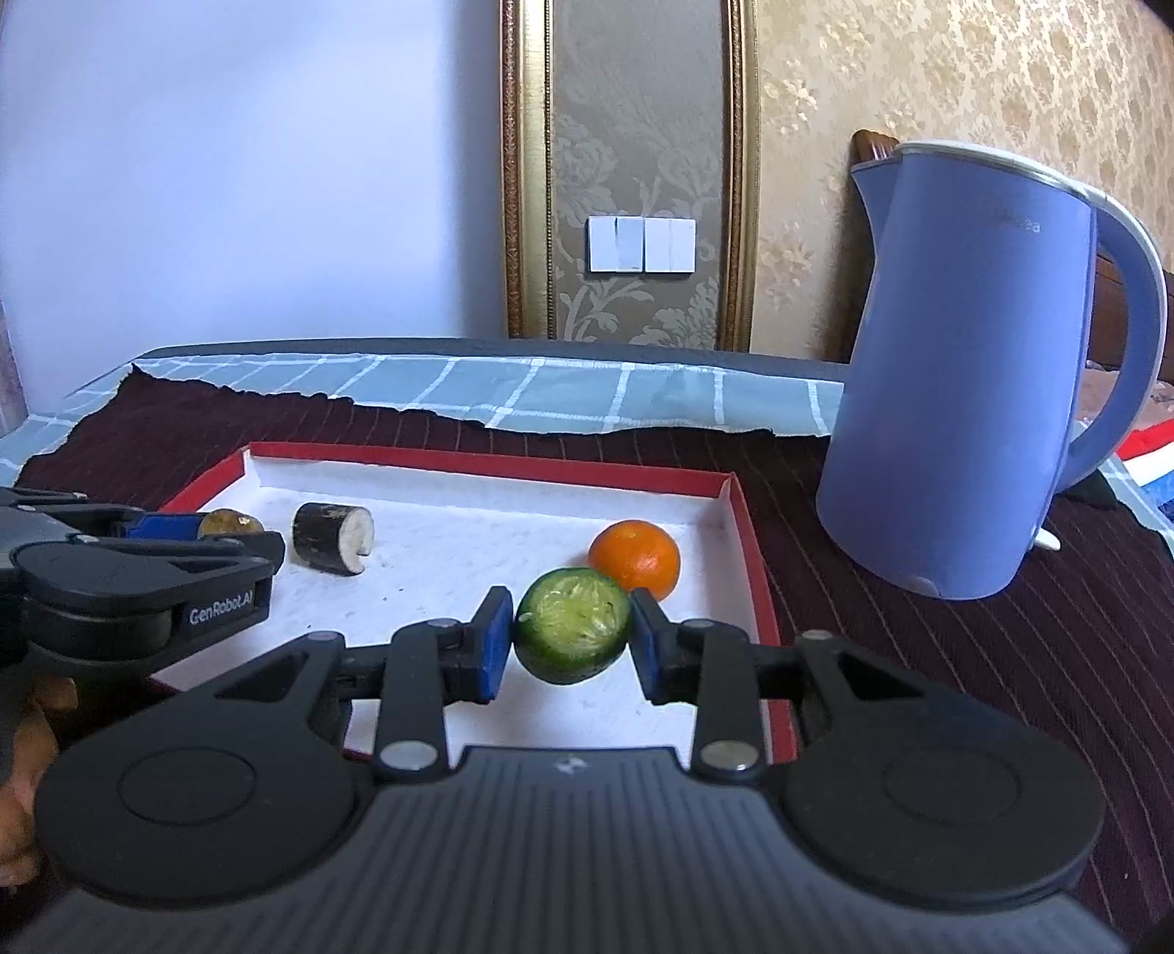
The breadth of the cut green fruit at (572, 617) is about 0.03 meters.
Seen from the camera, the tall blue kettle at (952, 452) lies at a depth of 0.22 meters.
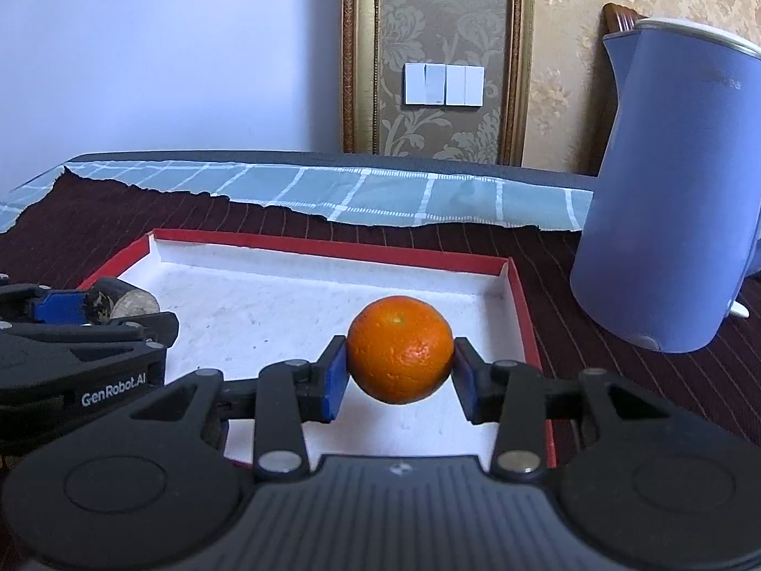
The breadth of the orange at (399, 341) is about 0.03 meters.
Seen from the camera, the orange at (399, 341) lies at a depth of 0.13 meters.
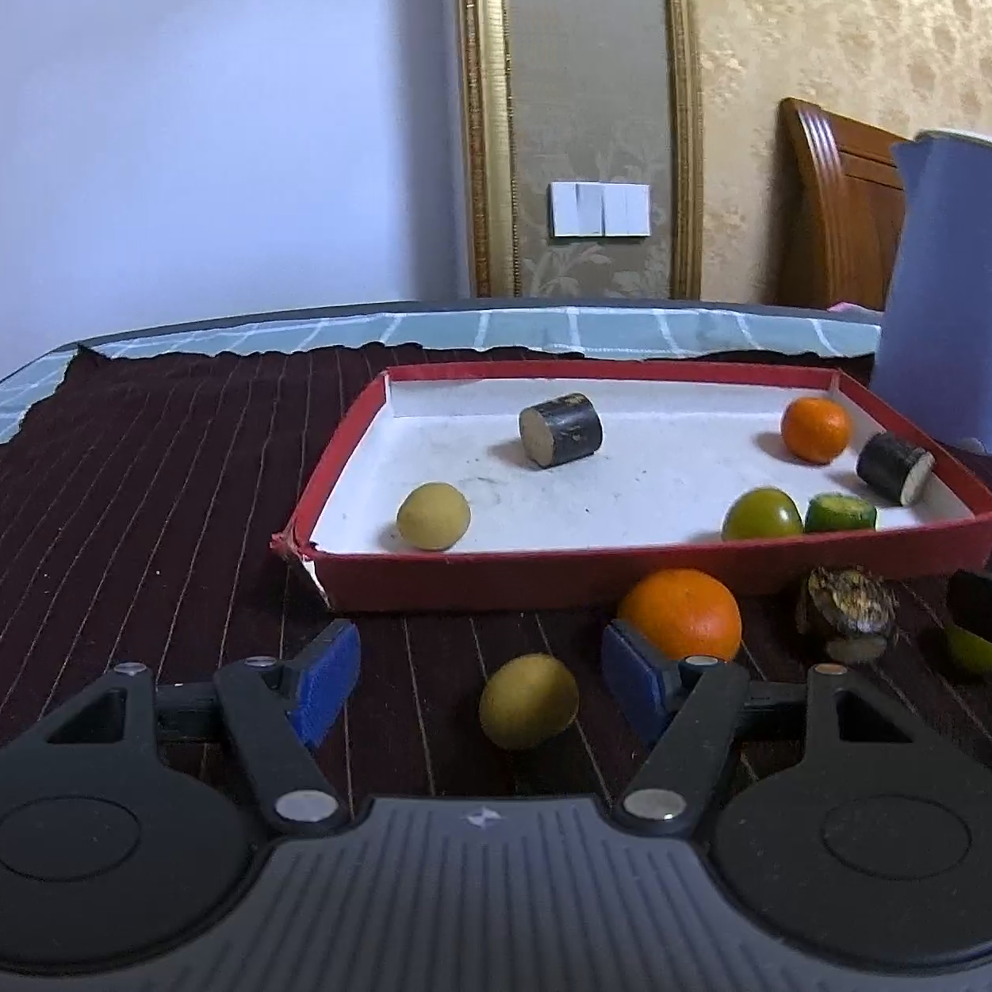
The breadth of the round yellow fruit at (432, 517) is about 0.03 meters.
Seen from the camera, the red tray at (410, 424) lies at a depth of 0.36 meters.
